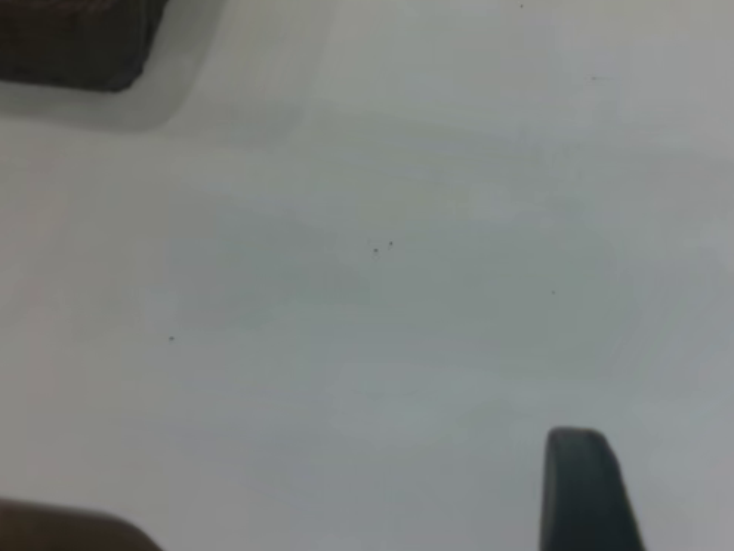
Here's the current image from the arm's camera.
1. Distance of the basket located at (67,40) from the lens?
45.1cm
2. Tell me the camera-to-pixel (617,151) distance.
49.1cm
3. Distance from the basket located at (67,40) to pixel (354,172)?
15.7cm
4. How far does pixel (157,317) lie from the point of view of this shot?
45.6cm
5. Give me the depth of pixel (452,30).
53.1cm
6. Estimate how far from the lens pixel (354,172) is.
49.0cm
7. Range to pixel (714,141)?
49.2cm
